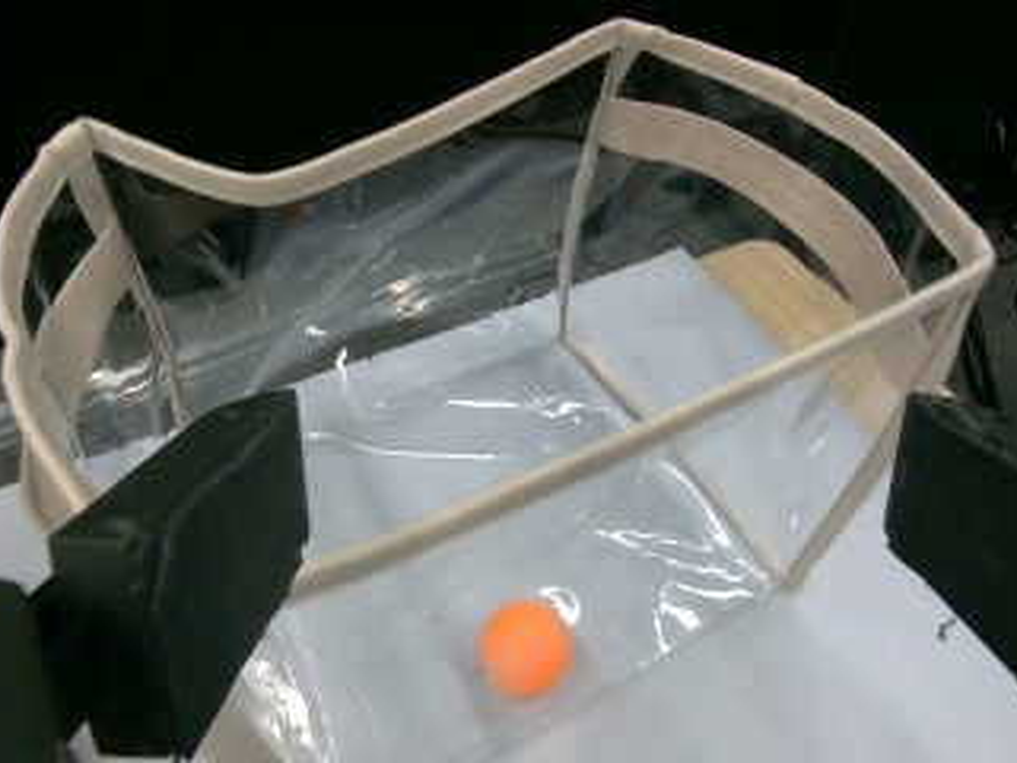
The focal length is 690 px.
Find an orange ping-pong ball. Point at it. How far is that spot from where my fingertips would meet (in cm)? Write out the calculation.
Where the fingertips would meet: pixel (590, 420), depth ≈ 11.2 cm
Orange ping-pong ball: pixel (525, 643), depth ≈ 29.5 cm
Forward = object depth − fingertip depth = 29.5 − 11.2 = 18.3 cm
Right of the fingertips ≈ -1.3 cm
Down from the fingertips ≈ 10.6 cm
Straight-line distance = √(forward² + right² + down²) = √(18.3² + (-1.3)² + 10.6²) = 21.2 cm
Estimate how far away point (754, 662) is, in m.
0.328
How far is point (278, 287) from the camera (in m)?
0.298
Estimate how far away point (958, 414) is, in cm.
8.3
